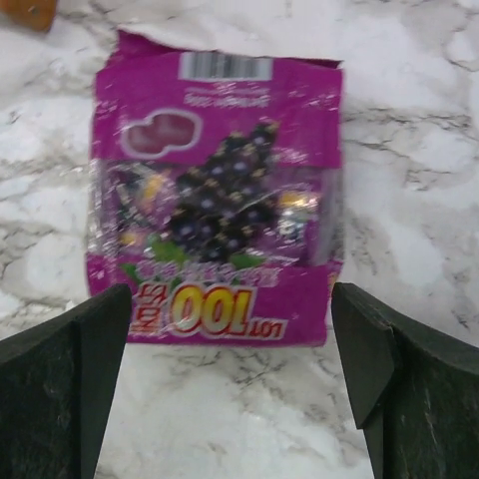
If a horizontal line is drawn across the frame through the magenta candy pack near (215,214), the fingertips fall below it.
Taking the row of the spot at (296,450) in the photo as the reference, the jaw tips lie above it.
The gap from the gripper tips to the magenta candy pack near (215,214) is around 5.9 centimetres.
